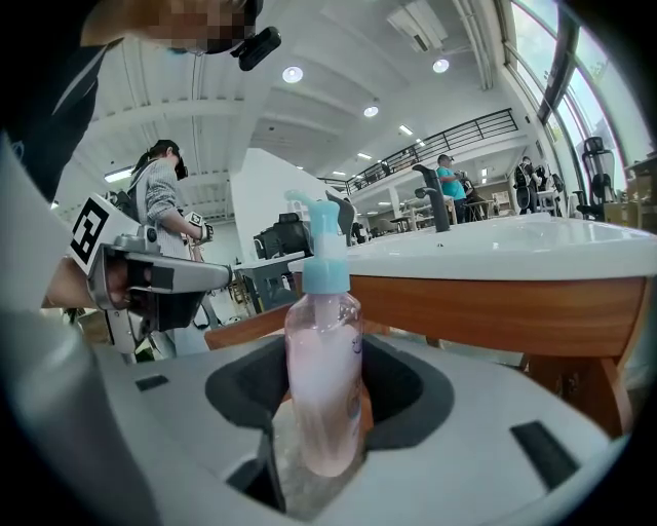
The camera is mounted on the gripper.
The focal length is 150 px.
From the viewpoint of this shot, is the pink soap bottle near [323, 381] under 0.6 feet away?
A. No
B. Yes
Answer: B
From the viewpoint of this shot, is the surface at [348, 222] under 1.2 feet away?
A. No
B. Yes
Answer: A
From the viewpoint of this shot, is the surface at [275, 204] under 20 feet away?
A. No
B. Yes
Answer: B
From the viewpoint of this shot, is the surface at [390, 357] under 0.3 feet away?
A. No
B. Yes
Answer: B
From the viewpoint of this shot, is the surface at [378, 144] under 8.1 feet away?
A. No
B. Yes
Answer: A
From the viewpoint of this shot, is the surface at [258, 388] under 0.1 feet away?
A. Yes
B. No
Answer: B
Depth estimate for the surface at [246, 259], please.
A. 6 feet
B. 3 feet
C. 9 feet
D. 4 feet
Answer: C
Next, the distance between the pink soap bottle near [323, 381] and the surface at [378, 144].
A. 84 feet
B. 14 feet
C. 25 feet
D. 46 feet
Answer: C
